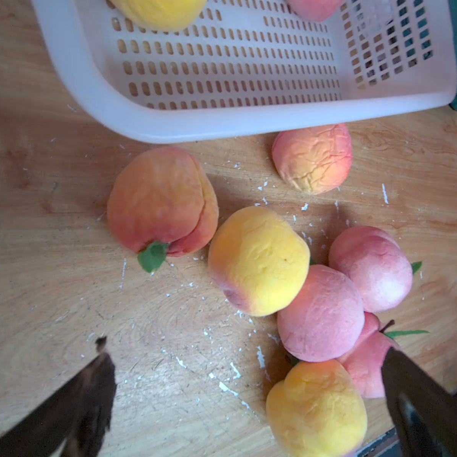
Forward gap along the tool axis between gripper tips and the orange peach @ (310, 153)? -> 16.1 centimetres.
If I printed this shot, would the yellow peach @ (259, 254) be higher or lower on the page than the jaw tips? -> Higher.
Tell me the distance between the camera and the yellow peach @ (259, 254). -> 17.5 centimetres.
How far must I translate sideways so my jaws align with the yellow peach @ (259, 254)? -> Right: 1.4 centimetres.
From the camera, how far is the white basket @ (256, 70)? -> 26.2 centimetres.
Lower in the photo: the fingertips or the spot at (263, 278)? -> The fingertips.
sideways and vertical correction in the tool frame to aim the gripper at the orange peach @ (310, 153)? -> Right: 6.2 centimetres, up: 3.7 centimetres.
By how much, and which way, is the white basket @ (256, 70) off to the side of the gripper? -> Right: 1.8 centimetres.
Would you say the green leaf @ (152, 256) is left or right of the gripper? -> Left.
